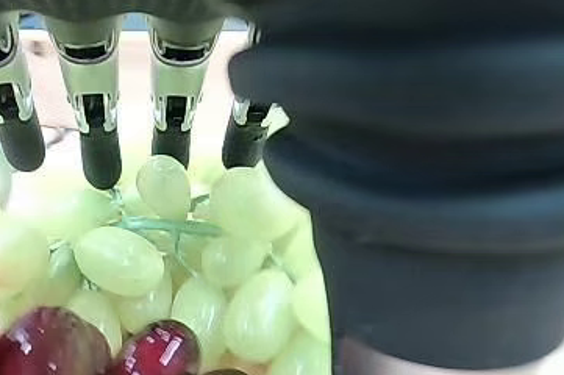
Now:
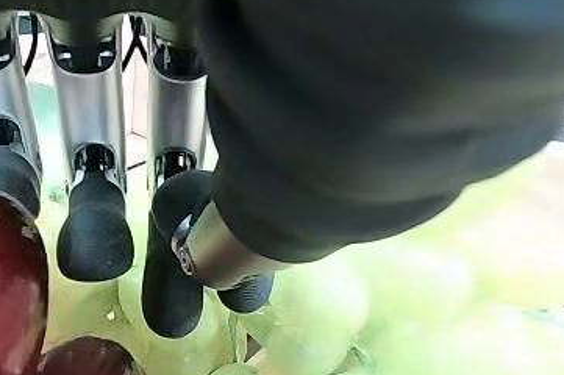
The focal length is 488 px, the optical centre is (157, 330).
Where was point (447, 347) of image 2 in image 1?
hidden
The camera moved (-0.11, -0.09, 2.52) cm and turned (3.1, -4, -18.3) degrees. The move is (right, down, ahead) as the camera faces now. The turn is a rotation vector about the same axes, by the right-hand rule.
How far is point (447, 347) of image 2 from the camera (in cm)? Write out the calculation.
Same point in image 1: hidden, so can't triangulate
Depth by eye ≈ 13.7 cm
